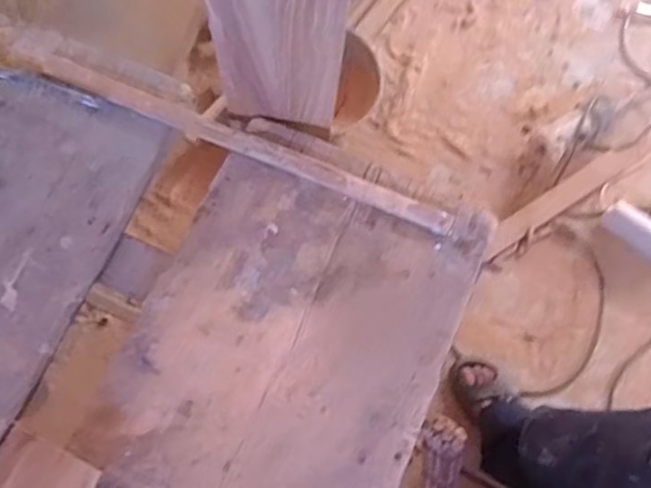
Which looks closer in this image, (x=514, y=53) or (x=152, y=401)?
(x=152, y=401)

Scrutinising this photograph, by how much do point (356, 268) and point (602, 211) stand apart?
95.8 cm

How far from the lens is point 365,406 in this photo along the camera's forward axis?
611mm

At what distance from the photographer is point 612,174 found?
4.866 ft

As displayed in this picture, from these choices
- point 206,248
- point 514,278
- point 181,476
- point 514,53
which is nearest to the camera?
point 181,476

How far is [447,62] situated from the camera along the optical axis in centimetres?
156.0

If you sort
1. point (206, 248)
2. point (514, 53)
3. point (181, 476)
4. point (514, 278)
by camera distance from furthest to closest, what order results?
1. point (514, 53)
2. point (514, 278)
3. point (206, 248)
4. point (181, 476)

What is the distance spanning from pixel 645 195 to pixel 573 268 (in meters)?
0.270

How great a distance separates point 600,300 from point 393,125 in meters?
0.599

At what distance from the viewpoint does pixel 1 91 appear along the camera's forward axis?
701 mm

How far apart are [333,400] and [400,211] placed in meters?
0.210

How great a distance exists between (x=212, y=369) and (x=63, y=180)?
0.278 meters

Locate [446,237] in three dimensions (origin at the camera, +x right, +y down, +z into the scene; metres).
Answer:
(0.127, -0.007, 0.671)

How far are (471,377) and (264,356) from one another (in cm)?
74.6

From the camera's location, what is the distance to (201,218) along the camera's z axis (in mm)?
672

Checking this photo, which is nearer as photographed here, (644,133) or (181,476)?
(181,476)

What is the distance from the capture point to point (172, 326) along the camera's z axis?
0.626 m

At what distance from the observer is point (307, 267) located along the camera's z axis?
656 millimetres

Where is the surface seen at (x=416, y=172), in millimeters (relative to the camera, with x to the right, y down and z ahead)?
(213, -168, 1489)

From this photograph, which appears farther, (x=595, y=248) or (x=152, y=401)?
(x=595, y=248)

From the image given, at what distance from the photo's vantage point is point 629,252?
139.6cm

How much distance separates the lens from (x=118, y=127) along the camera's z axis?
0.700 meters

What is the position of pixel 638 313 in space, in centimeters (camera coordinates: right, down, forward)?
(66.0, 14.7, 136.7)
